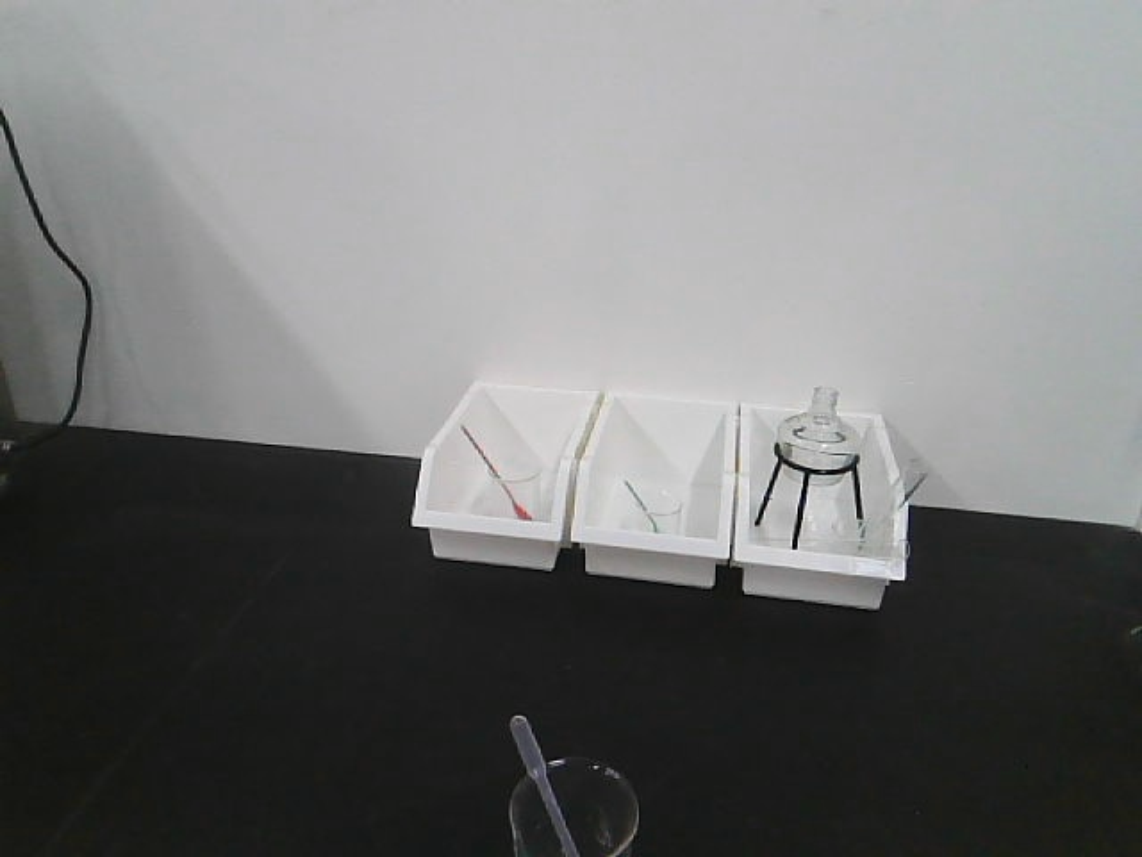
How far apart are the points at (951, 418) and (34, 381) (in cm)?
116.9
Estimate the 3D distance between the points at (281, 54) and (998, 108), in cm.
74.2
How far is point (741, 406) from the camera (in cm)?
100.2
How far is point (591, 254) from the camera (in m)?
0.98
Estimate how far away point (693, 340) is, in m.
0.99
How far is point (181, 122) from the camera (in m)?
1.01
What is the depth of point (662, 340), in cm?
100.3
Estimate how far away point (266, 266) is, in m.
1.06
